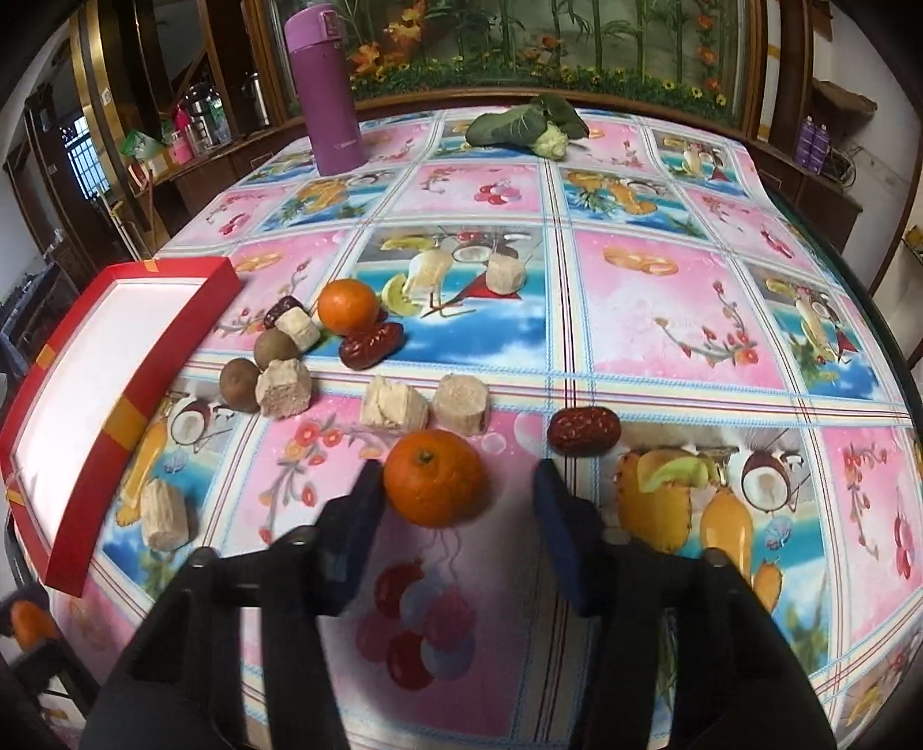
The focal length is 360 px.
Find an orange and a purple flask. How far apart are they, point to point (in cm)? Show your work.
Orange: at (434, 475), depth ≈ 10.0 cm
Purple flask: at (325, 120), depth ≈ 30.3 cm
Offset in the image plane ≈ 35.3 cm
Depth offset = 30.3 − 10.0 = 20.3 cm
Distance = √(offset in the image plane² + depth offset²) = √(35.3² + 20.3²) = 40.7 cm
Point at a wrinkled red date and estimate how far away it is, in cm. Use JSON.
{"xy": [578, 431], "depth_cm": 11.9}
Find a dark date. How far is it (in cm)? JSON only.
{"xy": [286, 303], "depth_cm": 18.1}
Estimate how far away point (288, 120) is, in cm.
102.0
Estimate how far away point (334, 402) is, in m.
0.155
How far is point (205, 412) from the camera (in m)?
0.158
